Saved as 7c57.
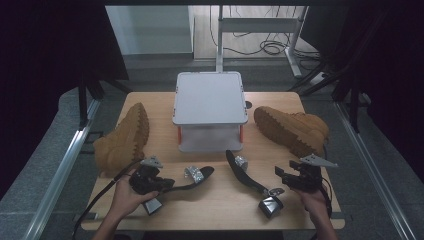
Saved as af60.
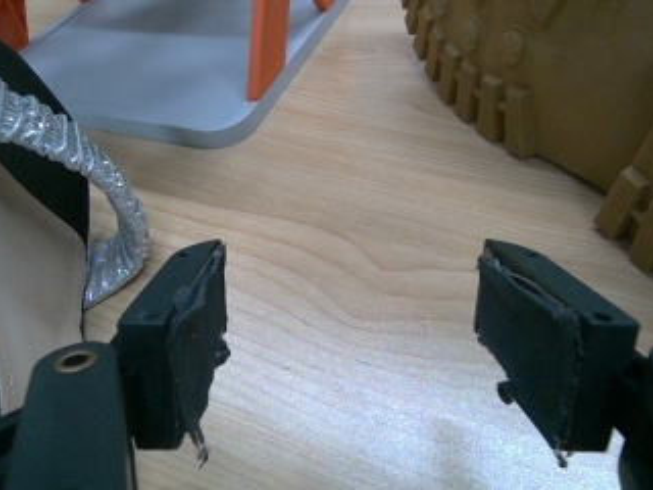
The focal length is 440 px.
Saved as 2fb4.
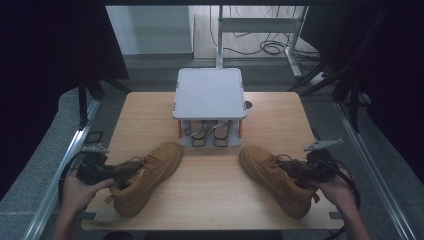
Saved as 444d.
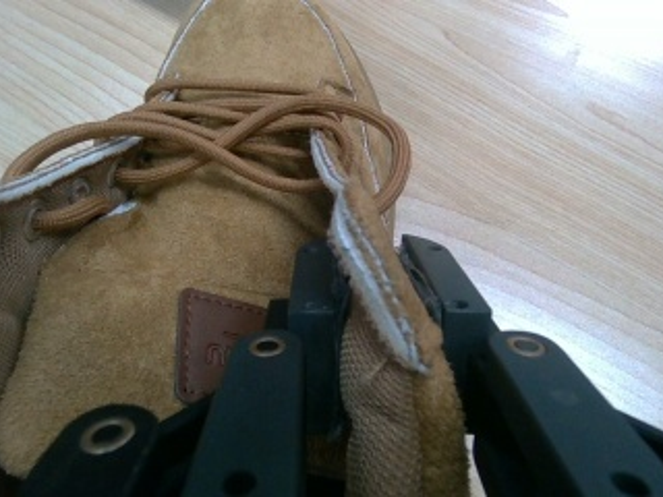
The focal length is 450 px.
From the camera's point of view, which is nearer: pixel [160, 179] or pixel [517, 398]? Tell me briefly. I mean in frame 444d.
Going with pixel [517, 398].
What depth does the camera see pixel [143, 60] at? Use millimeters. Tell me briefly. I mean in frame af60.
It's about 310 millimeters away.
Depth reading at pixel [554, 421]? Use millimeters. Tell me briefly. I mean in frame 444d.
That's 57 millimeters.
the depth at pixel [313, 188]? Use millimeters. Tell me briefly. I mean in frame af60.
The camera is 220 millimeters from pixel [313, 188].
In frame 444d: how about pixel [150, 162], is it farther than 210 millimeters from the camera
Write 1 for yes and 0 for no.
0
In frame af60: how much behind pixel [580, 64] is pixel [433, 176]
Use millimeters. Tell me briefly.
Something like 49 millimeters.
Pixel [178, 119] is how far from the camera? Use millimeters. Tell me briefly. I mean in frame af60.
255 millimeters.
